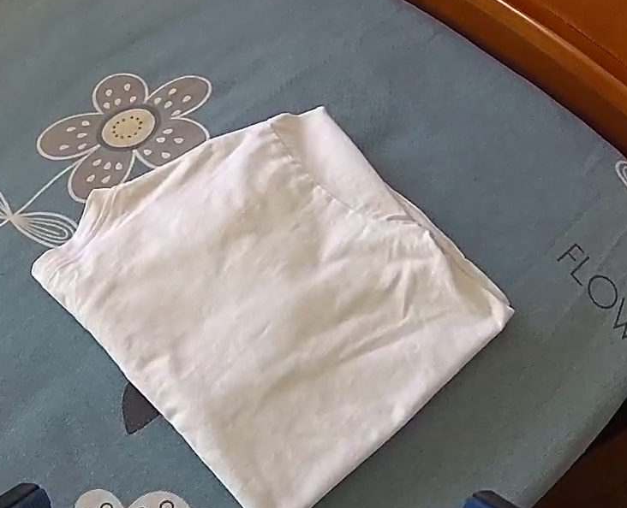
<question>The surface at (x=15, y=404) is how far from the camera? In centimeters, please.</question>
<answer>41.9 centimeters or so.</answer>
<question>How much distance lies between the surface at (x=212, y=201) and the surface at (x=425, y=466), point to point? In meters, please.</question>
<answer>The distance is about 0.247 meters.</answer>
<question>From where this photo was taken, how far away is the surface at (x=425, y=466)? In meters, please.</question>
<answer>Its depth is about 0.401 meters.</answer>
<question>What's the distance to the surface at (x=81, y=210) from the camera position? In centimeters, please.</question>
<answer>Maybe 50.5 centimeters.</answer>
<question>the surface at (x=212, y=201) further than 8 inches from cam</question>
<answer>Yes</answer>
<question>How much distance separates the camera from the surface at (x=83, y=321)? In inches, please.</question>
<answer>Roughly 17.3 inches from the viewpoint.</answer>
